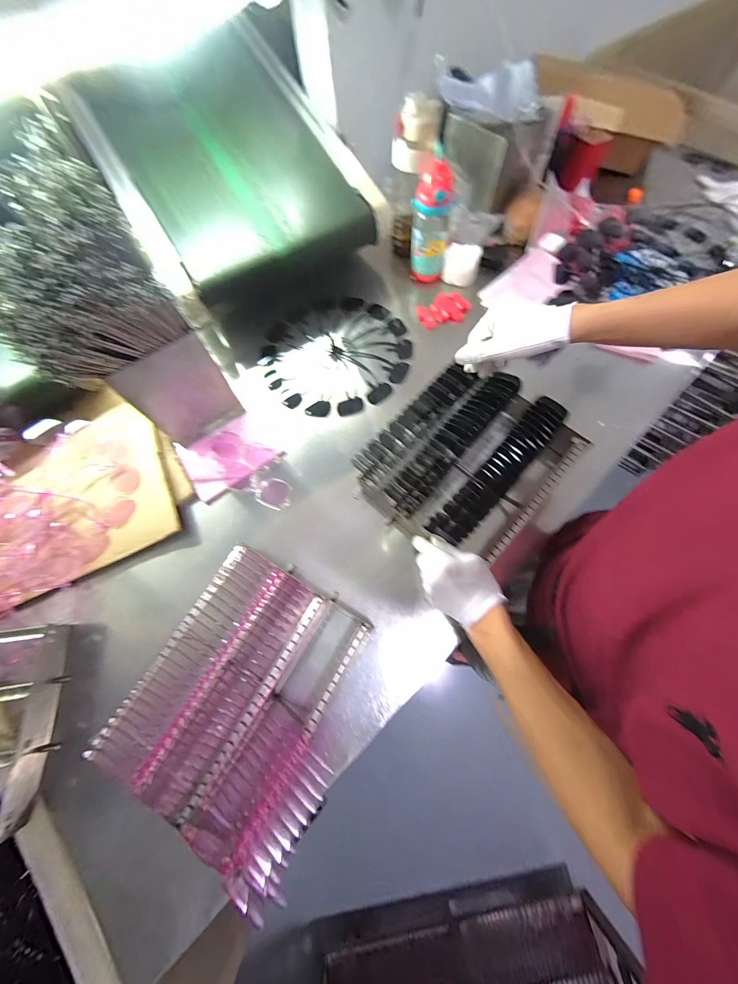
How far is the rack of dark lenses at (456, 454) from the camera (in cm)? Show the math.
Edges: (544, 396), (408, 537)
Actual span ≈ 31.6 cm
Apparent span = √((544 − 408)² + (537 − 396)²) = 196 px
Focal length ≈ 320 px
Distance from the camera = focal length × actual span / apparent span = 320 × 31.6 / 196 = 51.6 cm
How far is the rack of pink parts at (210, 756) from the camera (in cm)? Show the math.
Edges: (356, 612), (185, 843)
Actual span ≈ 39.1 cm
Apparent span = √((356 − 185)² + (843 − 612)²) = 287 px
Distance from the camera = focal length × actual span / apparent span = 320 × 39.1 / 287 = 43.6 cm
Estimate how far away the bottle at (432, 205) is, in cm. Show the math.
Edges: (441, 146), (421, 283)
Actual span ≈ 30.1 cm
Apparent span = √((441 − 421)² + (283 − 146)²) = 138 px
Distance from the camera = focal length × actual span / apparent span = 320 × 30.1 / 138 = 69.8 cm
